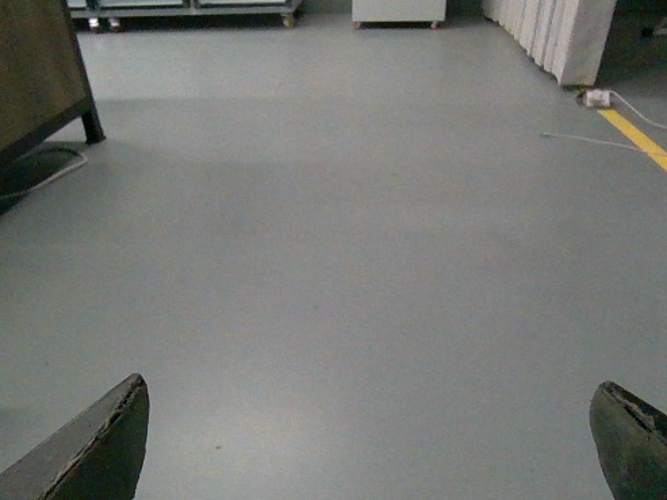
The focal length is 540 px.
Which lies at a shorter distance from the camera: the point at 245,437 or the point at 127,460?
the point at 127,460

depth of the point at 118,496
around 84mm

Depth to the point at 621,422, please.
around 90mm

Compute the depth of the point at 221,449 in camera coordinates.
around 726mm

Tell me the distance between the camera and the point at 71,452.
around 74mm

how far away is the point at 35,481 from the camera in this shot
around 69mm

